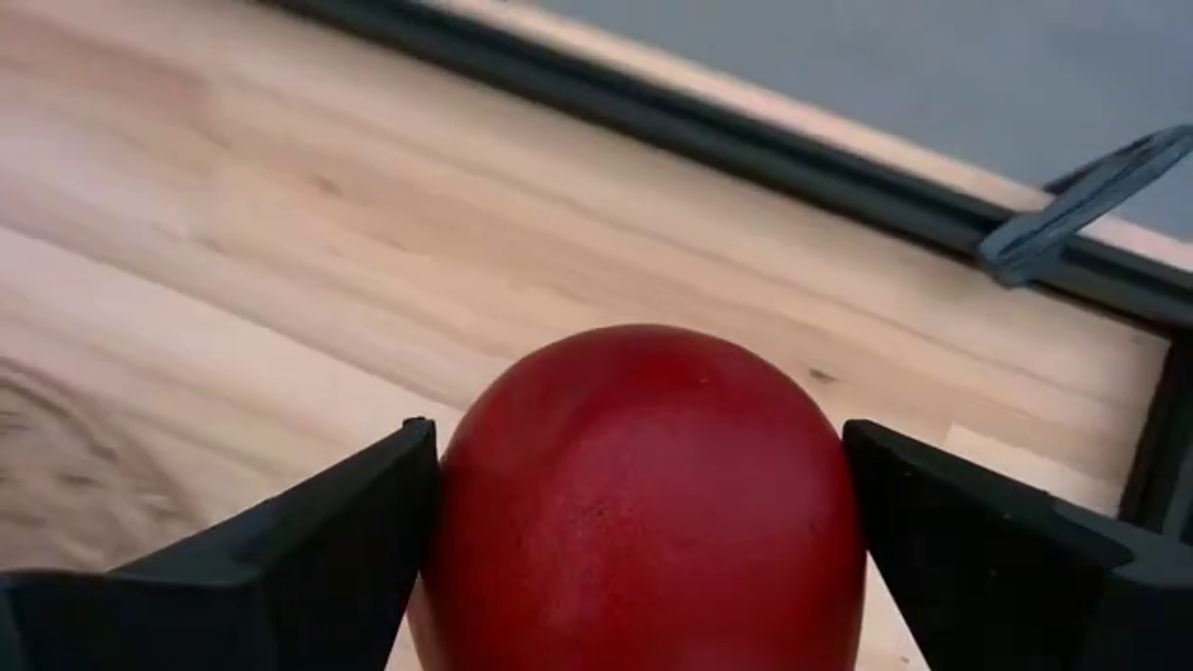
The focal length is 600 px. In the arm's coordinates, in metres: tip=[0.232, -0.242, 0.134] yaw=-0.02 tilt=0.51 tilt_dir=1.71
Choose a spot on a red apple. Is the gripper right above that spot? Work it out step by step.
Red apple: at (644, 504)
Spot straight below the gripper: (647, 441)
Error right in the image ≈ -0.001 m
Error up in the image ≈ -0.008 m
Image right, in the arm's axes = (cos(yaw), sin(yaw)) = (cos(-0.02), sin(-0.02)) = (1.000, -0.020)
Image up, in the arm's axes = (-sin(yaw), cos(yaw)) = (0.020, 1.000)
Move = error right × image right + error up × image up = -0.001 × (1.000, -0.020) + (-0.008) × (0.020, 1.000) = (-0.001, -0.008) m
Goal = tip + move = (0.232, -0.242) + (-0.001, -0.008) = (0.231, -0.250) m
Length of the move = √((-0.001)² + (-0.008)²) = 0.008 m
Lined up (within 0.02 m)? 0.008 < 0.02, so yes
